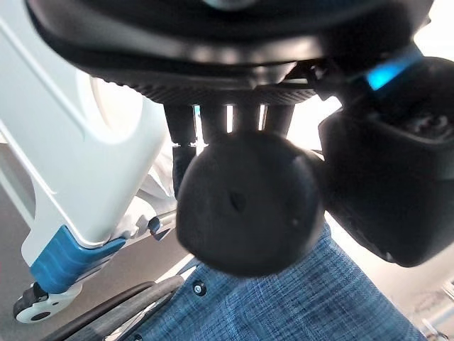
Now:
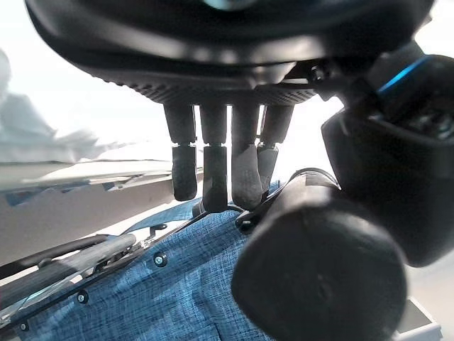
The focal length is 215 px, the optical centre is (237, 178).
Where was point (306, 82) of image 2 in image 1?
on the gripper
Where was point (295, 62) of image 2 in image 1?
on the gripper
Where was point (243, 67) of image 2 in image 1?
on the gripper
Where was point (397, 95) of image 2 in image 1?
on the gripper
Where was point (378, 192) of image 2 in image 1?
on the gripper
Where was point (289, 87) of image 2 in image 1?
on the gripper
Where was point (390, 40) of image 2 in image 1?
on the gripper
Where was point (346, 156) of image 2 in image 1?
on the gripper
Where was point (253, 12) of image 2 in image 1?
on the gripper
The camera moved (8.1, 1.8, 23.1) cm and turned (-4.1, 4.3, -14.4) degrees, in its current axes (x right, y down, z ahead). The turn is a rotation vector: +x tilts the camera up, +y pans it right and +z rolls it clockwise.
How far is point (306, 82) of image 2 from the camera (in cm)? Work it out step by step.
In image 1: it moves with the camera, so can't triangulate
Depth ~ 7.1 cm
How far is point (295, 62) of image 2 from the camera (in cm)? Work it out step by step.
In image 1: it moves with the camera, so can't triangulate
Depth ~ 5.9 cm
